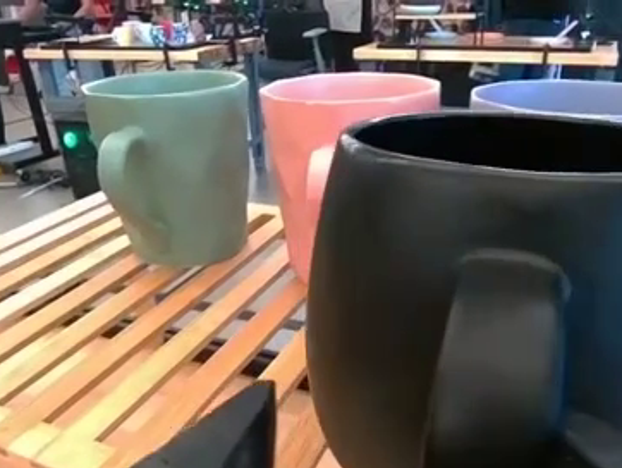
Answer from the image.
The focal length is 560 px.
As the camera sees it, on which side, right or left, is the pink mug near column 313, row 104 free to be touched without a sideways swipe also catching the green mug near column 169, row 114?
=> Right.
Which side of the green mug near column 169, row 114 is its near side to the gripper, left or right, as the camera sees it?
=> Right.
